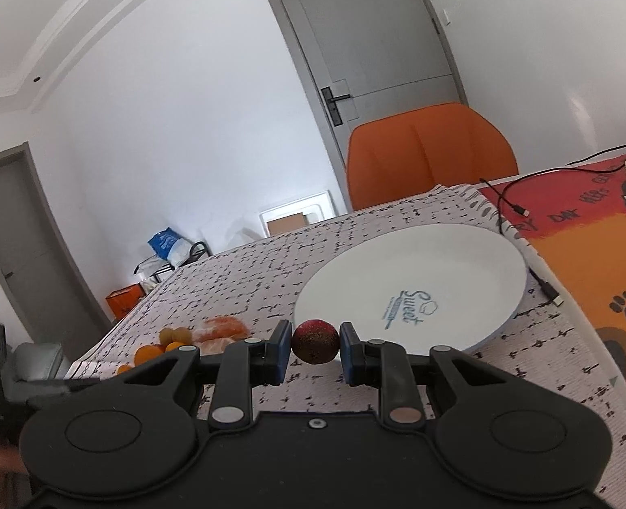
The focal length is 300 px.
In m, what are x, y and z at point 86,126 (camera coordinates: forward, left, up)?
(1.772, 1.837, 1.036)

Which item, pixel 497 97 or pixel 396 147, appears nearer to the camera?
pixel 396 147

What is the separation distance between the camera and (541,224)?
30.8 centimetres

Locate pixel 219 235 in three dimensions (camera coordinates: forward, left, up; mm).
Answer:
(2032, 645, 135)

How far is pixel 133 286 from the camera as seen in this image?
7.155 feet

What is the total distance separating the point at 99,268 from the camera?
2.347m

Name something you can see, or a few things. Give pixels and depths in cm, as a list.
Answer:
- plate [471,248]: 27.1 cm
- red fruit [315,341]: 12.0 cm

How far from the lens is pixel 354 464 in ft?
0.141

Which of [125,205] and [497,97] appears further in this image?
[125,205]

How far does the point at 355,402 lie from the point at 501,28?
4.187 feet

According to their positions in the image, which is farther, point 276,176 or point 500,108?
point 276,176

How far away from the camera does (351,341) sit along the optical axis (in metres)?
0.105

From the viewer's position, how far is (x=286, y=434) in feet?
0.169

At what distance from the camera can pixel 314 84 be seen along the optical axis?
1.529m

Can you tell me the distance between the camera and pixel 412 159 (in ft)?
2.515

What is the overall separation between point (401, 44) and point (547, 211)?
1.531 metres

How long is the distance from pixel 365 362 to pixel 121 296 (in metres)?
2.717

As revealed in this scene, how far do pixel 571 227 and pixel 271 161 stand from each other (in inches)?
66.31
